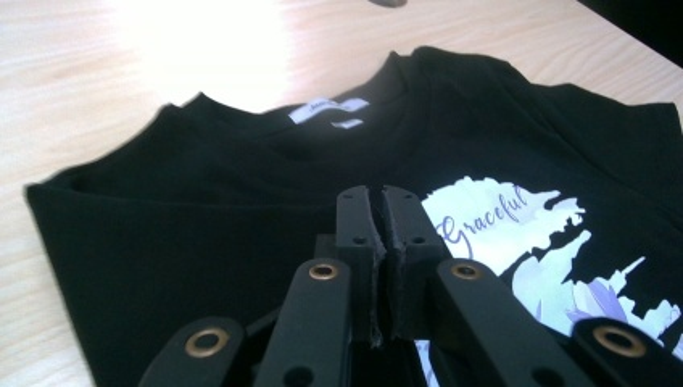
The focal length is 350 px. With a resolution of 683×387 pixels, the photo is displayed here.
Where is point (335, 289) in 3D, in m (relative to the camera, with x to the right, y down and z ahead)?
(-0.001, 0.018, 0.066)

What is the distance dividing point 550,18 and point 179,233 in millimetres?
440

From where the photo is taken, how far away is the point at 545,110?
0.884 ft

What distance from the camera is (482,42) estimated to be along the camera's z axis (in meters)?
0.335

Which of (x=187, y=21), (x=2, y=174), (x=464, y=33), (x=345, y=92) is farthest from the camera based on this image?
(x=464, y=33)

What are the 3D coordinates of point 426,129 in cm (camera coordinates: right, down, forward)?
(5.9, -4.5, 24.3)

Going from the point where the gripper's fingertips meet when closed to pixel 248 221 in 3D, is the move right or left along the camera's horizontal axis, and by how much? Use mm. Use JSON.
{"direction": "left", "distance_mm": 58}

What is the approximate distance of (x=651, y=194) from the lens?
25.0 centimetres

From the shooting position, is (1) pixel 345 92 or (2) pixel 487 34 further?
(2) pixel 487 34

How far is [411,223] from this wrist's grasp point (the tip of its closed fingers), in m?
0.027

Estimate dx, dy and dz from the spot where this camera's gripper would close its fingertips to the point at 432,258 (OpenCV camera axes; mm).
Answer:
(11, 7, -35)

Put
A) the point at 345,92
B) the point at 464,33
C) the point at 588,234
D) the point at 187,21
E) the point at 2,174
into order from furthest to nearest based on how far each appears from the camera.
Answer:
the point at 464,33 > the point at 187,21 > the point at 345,92 > the point at 588,234 > the point at 2,174

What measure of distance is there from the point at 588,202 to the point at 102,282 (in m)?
0.282

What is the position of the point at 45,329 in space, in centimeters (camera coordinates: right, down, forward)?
(-12.6, 5.8, 14.8)

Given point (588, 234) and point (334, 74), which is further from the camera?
point (334, 74)

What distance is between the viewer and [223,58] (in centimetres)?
26.0

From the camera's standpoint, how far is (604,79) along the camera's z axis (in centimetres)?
33.6

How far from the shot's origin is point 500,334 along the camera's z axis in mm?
54

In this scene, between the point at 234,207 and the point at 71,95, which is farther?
the point at 71,95

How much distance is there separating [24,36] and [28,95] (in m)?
0.062

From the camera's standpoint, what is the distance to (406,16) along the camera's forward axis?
0.338 meters

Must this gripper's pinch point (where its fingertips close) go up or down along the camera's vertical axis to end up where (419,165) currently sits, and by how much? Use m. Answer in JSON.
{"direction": "up", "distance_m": 0.026}

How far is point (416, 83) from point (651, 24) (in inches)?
16.24

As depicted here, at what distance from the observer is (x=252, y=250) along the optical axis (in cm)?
17.4

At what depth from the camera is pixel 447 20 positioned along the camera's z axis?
0.348 metres

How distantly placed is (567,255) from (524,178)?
2.31 inches

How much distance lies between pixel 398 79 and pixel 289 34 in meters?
0.102
